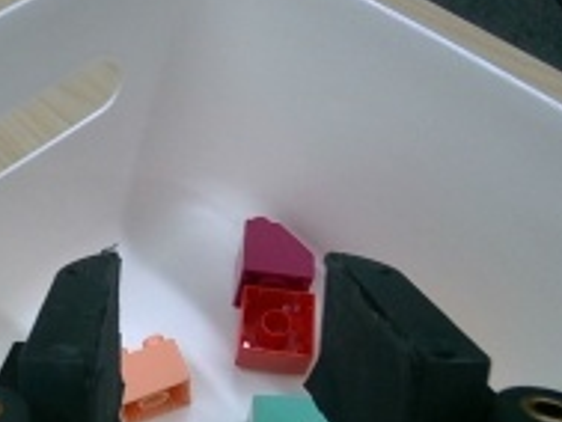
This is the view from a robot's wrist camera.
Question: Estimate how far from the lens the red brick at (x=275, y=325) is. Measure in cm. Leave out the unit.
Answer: 28.3

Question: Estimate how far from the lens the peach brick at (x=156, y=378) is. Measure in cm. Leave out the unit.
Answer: 24.6

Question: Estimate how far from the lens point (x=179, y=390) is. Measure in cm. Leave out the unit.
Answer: 25.9

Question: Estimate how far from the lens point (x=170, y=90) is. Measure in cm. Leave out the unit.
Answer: 28.0

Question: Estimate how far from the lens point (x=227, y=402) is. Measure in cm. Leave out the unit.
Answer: 27.8

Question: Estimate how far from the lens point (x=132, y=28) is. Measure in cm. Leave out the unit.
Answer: 24.7

